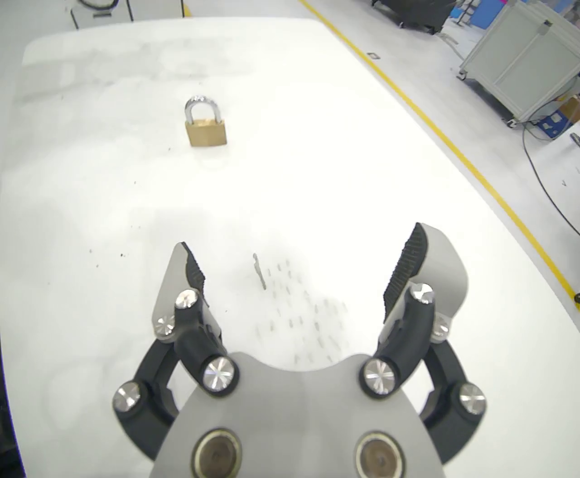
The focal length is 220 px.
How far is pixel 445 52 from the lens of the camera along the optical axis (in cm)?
285.1

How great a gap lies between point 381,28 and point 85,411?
4.145 meters

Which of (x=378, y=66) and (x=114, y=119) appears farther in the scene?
(x=378, y=66)

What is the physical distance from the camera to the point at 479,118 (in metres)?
2.069

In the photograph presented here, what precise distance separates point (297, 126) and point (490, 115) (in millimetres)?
2961

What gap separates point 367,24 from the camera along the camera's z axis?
2.749 m

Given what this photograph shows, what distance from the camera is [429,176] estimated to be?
0.336 meters

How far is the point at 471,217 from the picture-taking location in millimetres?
312

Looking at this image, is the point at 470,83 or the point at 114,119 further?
the point at 470,83

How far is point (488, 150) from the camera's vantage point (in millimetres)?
1816

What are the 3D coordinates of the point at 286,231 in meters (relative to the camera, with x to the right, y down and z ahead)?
(-0.008, 0.001, 0.243)

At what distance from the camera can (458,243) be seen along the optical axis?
0.285 meters

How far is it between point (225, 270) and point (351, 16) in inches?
160.11

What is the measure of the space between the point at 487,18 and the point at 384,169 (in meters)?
7.640

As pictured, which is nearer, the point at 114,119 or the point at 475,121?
the point at 114,119

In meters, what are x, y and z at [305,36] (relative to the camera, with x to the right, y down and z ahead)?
(0.024, -0.455, 0.481)

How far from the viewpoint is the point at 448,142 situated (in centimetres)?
174.3
